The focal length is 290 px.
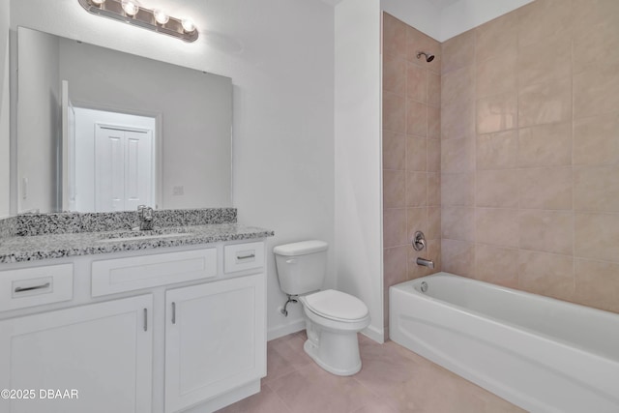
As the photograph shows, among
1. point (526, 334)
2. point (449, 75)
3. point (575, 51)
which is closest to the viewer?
point (526, 334)

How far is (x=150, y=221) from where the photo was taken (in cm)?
163

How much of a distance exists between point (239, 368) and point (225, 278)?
48 centimetres

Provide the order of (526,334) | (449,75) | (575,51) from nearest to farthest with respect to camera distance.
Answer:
1. (526,334)
2. (575,51)
3. (449,75)

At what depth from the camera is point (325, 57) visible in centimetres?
243

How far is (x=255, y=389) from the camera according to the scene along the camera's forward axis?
1579 millimetres

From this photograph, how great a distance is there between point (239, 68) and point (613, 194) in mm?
2447

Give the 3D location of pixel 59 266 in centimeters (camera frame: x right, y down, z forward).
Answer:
(-91, 22, 105)

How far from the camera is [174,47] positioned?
177cm

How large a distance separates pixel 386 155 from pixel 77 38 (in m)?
1.96

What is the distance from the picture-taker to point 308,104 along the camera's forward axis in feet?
7.66

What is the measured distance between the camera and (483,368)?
163 centimetres

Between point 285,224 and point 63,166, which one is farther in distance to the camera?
point 285,224

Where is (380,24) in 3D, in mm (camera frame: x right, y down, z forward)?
(514, -1315, 2072)

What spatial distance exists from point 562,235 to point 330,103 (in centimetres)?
191

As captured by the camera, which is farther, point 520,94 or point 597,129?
point 520,94

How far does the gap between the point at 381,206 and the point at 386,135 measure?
1.72 ft

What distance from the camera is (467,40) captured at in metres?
2.34

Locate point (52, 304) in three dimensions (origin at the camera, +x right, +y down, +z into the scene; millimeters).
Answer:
(-926, 352, 1034)

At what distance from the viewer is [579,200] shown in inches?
70.0

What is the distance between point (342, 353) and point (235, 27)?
7.42 feet

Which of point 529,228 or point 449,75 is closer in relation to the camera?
point 529,228

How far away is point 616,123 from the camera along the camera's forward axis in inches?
64.6
